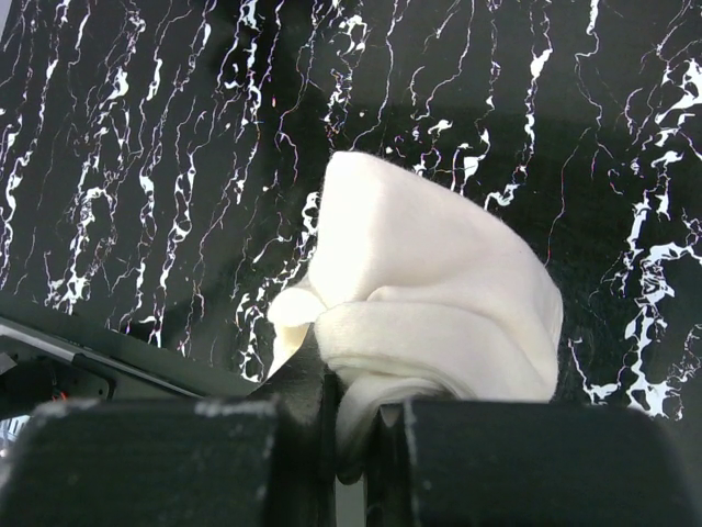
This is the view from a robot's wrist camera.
(1) I need to know: is the spot at (308, 160) over 8 in from the camera?
Solution: yes
(2) How far does the spot at (204, 147) lie from the point of view of this shot? [inches] Use a full sentence.
Solution: From the viewpoint of this photo, the spot at (204, 147) is 19.0 in away.
(3) Relative to the camera, is the spot at (314, 361) nearer than the spot at (170, 130)?
Solution: yes
(4) Which one is less deep in the scene, the spot at (382, 298) or the spot at (396, 118)? Use a full sentence.
Solution: Between the spot at (382, 298) and the spot at (396, 118), the one more in the foreground is the spot at (382, 298).
(5) how far between the spot at (308, 160) and the spot at (314, 361)
[inches] Reply in plain English.
Solution: Straight-line distance, the spot at (308, 160) to the spot at (314, 361): 14.6 in.
(6) How far would I have to move to get from the spot at (396, 118) to the spot at (382, 298) in a straight line? [inches] Reply in plain English.
Solution: Straight-line distance, the spot at (396, 118) to the spot at (382, 298): 13.9 in.
(7) What's the range from the camera to the spot at (615, 472)? [inches] Use a full sentence.
Solution: From the lens, the spot at (615, 472) is about 1.2 in away.
